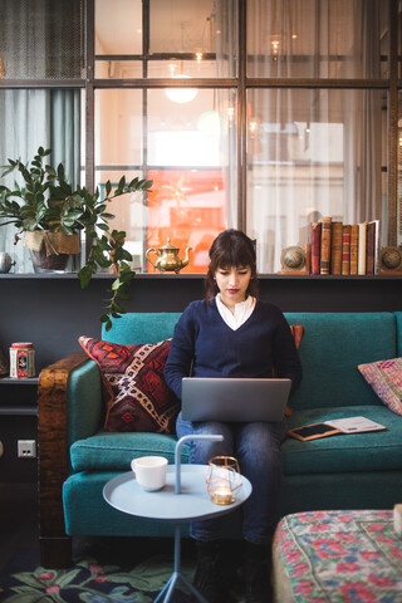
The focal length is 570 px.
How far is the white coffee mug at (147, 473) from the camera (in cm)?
134.3
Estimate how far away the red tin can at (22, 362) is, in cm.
258.6
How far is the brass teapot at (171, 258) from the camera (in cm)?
271.3
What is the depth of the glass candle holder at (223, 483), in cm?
132.1
